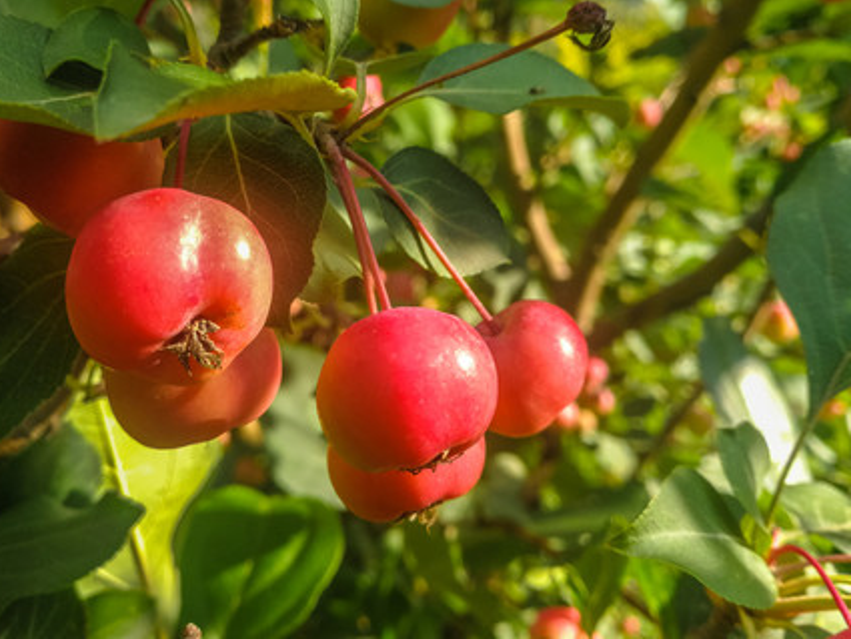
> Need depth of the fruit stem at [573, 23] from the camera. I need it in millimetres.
It's about 210 mm away.
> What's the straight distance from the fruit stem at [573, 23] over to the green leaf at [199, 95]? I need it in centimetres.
Somewhere around 7.4 cm.
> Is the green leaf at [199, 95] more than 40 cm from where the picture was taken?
no
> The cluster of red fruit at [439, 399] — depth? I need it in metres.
Roughly 0.194 m.
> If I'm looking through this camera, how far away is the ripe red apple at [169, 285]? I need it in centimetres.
Its depth is about 18.2 cm.
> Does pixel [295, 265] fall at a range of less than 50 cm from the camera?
yes
